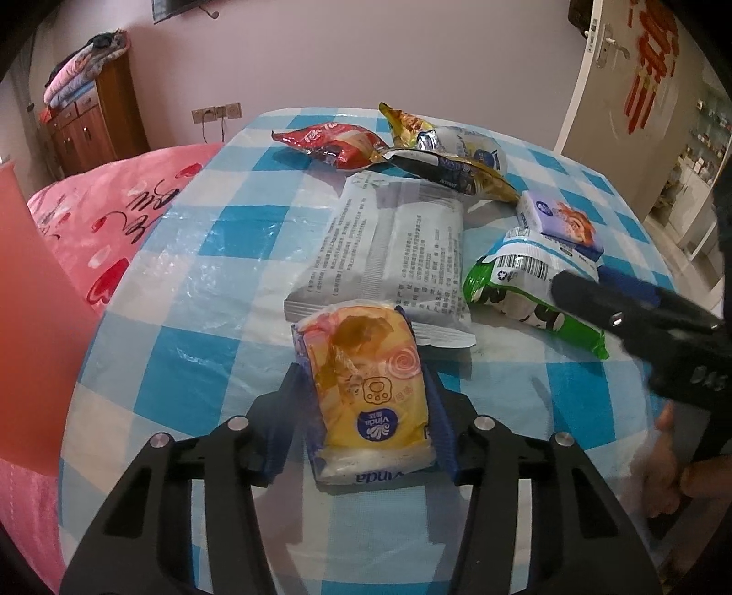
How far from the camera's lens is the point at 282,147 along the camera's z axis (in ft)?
0.866

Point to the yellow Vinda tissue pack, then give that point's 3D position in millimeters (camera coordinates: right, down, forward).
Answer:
[370, 389], at (3, 37, 111)

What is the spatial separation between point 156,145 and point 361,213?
209.4 cm

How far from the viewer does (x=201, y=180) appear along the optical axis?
227 mm

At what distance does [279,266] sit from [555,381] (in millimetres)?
181

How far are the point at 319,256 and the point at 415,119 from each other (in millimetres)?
182

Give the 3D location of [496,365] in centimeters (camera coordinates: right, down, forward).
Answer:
(7.3, 3.6, 13.6)

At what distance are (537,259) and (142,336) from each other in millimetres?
233

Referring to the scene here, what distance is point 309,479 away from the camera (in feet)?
0.334

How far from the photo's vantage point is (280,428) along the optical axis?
0.259 ft

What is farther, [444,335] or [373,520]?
[444,335]

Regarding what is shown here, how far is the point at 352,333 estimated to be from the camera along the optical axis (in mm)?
124

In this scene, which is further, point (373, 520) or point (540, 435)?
point (540, 435)

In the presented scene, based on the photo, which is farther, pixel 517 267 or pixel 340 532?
pixel 517 267

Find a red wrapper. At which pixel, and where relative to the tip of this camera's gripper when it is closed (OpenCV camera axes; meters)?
[330, 146], offset (-0.027, -0.167, 0.086)

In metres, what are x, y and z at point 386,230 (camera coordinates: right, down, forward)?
(0.014, -0.039, 0.156)

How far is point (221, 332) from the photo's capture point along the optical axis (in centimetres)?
14.0

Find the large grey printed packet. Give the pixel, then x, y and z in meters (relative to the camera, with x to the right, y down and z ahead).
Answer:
(393, 246), at (0.017, -0.028, 0.150)

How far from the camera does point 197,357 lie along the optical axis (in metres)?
0.130

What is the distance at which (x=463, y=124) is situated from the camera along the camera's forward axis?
1.132 ft
